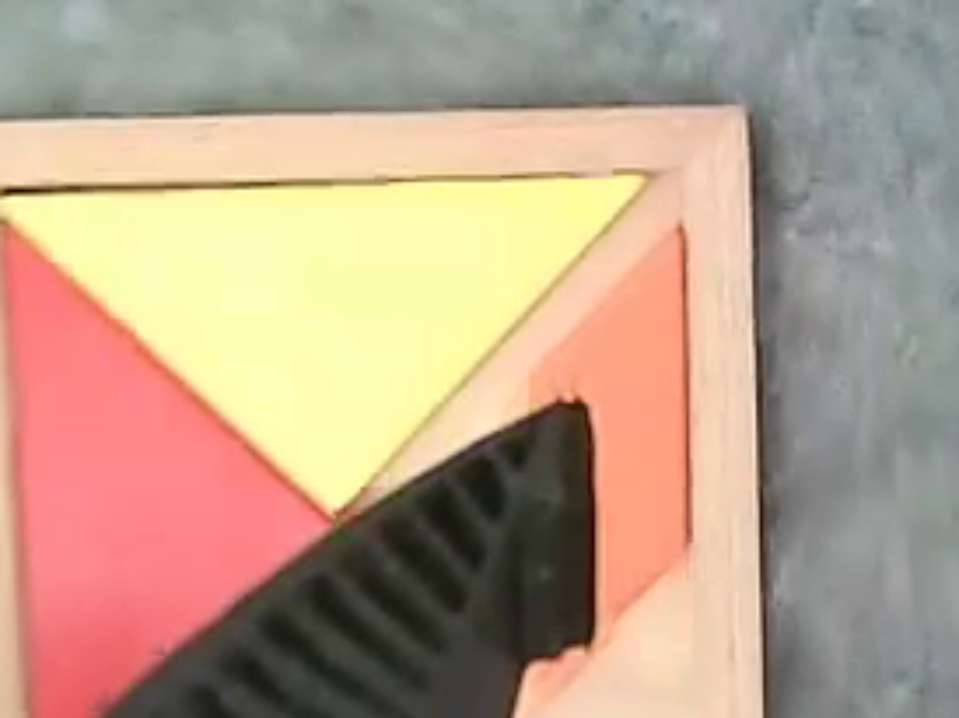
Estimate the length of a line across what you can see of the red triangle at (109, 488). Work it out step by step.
Physical size ≈ 4.2 cm
Opposite edges: (15, 494), (280, 478)
Size in pixels = √((280 − 15)² + (494 − 478)²) = 265 px
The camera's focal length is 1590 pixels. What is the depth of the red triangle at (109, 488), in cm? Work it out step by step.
Distance = focal length × physical size ÷ size in pixels = 1590 × 4.2 ÷ 265 = 25.2 cm
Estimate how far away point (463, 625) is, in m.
0.102
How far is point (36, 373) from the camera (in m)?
0.245
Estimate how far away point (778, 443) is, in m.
0.243
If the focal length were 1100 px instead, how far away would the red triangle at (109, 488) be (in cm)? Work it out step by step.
Distance = focal length × physical size ÷ size in pixels = 1100 × 4.2 ÷ 265 = 17.4 cm
